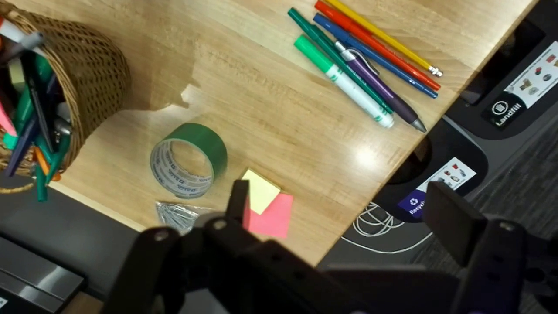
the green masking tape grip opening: 95 mm
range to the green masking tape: 421 mm
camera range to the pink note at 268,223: 455 mm
